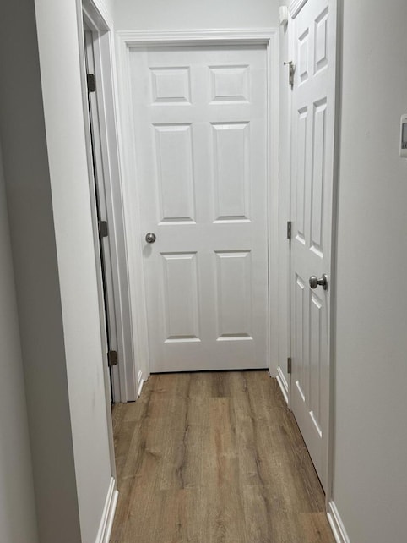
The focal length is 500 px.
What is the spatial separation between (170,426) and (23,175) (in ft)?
5.76

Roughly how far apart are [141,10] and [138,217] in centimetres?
117

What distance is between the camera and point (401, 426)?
48.4 inches

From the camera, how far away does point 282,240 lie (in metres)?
2.88

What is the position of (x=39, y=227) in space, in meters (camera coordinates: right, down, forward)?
(-0.45, -0.12, 1.39)

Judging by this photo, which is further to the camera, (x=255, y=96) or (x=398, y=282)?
(x=255, y=96)

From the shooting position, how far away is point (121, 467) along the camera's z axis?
7.74 ft

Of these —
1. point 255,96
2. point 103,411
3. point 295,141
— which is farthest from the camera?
point 255,96

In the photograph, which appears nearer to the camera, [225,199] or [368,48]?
[368,48]

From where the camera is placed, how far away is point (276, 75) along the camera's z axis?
2.87 meters

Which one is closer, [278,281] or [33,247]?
[33,247]

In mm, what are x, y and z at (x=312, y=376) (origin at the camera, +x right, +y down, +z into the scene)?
(485, 466, 2217)

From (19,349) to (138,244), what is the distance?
5.72ft

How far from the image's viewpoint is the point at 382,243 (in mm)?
1318

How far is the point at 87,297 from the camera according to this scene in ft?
5.86

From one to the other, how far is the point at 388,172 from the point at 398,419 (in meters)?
0.63

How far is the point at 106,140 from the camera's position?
2.71 m

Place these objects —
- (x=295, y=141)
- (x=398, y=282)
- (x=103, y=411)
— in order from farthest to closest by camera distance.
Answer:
(x=295, y=141) > (x=103, y=411) > (x=398, y=282)

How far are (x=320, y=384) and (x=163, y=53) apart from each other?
2.06 m

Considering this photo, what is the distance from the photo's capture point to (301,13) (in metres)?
2.21

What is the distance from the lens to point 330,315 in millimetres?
1840

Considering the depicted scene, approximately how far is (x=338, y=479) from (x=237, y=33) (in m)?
2.36

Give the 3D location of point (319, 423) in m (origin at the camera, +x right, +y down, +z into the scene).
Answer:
(0.49, 0.64, 2.12)
